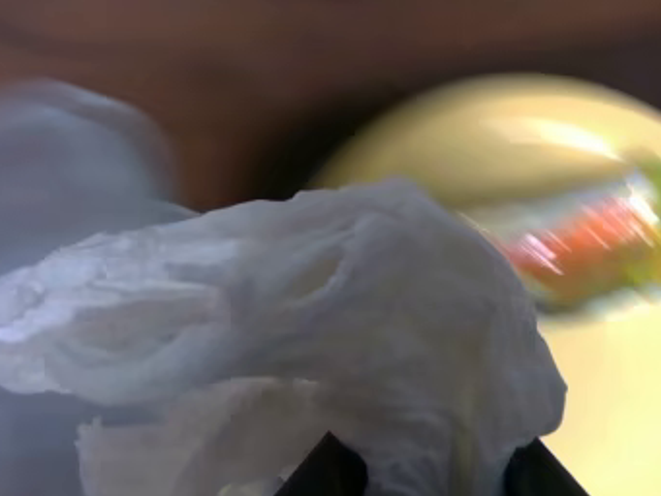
depth reading for the point at 179,202: 268 millimeters
point-to-point distance the point at 49,177–the point at 31,413: 95 millimeters
depth difference (the point at 49,177 farther than the point at 557,256): 49 millimeters
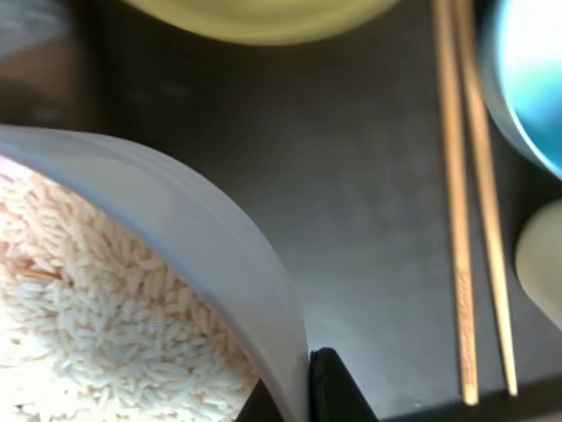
depth reading for the point at 419,396: 235 millimeters
point-to-point distance the point at 419,396–the point at 429,79: 161 millimeters
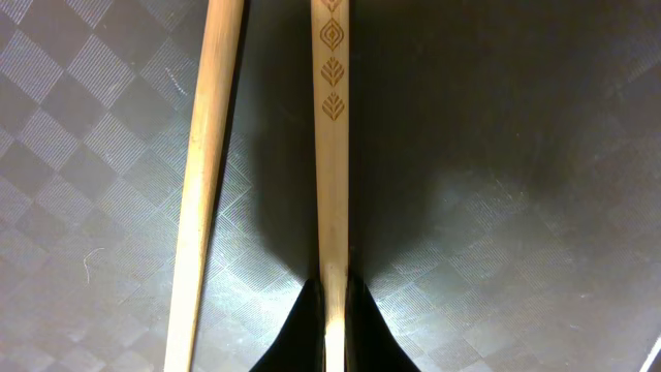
depth reading for the point at 365,196: 86 millimeters
point-to-point distance the point at 365,196–the point at 199,146: 43 millimeters
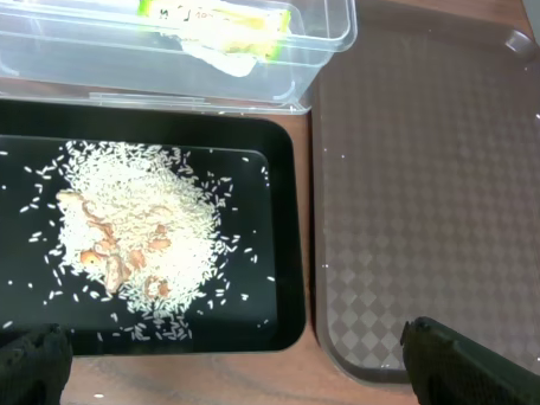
depth reading for the point at 353,372: 314 millimeters
point-to-point distance the point at 353,372–the point at 140,103: 295 millimeters
